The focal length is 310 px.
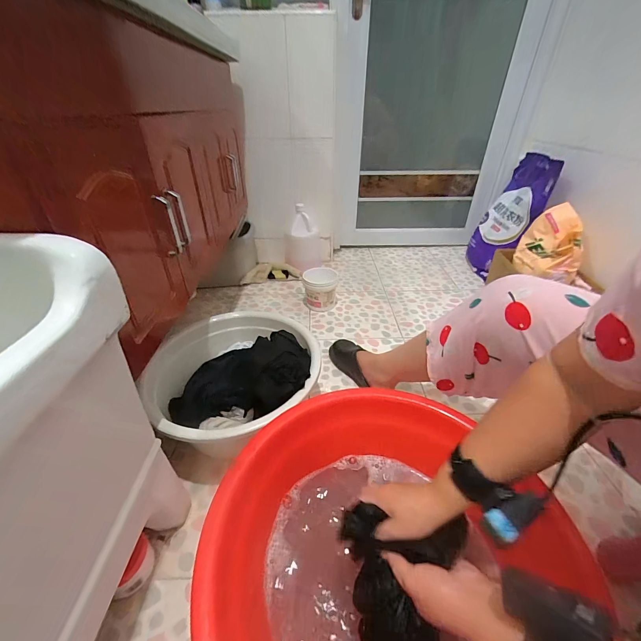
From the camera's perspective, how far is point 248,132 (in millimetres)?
1182

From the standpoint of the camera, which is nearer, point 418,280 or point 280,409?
point 280,409

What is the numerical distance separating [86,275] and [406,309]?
979mm

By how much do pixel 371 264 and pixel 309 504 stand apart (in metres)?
1.066

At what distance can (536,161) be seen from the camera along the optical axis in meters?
1.112

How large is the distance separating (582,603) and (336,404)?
383 mm

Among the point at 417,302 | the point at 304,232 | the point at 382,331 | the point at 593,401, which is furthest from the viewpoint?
the point at 304,232

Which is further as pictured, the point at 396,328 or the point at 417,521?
the point at 396,328

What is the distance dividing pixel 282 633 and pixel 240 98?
1.436 metres

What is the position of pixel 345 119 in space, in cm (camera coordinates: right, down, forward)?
(8.3, -65.4, 99.3)

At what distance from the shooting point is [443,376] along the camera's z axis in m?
0.588

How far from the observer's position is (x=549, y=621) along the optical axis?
0.806ft

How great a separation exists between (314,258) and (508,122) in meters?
0.971

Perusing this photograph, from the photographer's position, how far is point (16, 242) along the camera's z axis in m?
0.290

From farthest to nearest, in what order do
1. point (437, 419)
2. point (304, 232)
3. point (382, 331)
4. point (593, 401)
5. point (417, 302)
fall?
point (304, 232) > point (417, 302) > point (382, 331) > point (437, 419) > point (593, 401)

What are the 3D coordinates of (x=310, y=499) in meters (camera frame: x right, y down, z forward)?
(-0.019, 0.324, 0.554)

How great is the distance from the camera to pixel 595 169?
1036mm

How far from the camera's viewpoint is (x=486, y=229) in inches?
50.53

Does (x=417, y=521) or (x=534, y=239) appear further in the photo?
(x=534, y=239)

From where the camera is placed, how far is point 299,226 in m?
1.238

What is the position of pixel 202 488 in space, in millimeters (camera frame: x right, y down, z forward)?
(-239, 341, 620)

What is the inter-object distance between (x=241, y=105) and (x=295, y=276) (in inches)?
25.94

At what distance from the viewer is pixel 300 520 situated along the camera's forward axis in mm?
526
